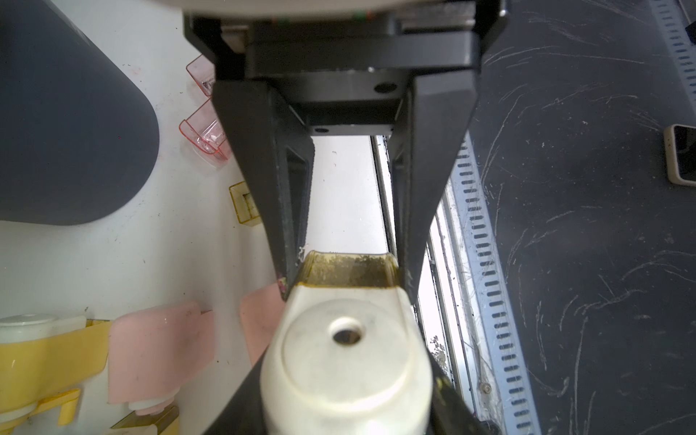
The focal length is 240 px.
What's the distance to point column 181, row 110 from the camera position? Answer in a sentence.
Judging by eye, point column 181, row 110 is 318 millimeters from the camera.
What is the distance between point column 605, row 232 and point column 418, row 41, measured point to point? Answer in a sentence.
From point column 605, row 232 to point column 418, row 41 it is 399 millimeters.
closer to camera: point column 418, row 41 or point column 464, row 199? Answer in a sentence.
Of point column 418, row 41 and point column 464, row 199, nearest the camera position is point column 418, row 41.
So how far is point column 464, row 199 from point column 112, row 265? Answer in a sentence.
Point column 112, row 265 lies at a distance from point column 464, row 199 of about 430 millimeters.
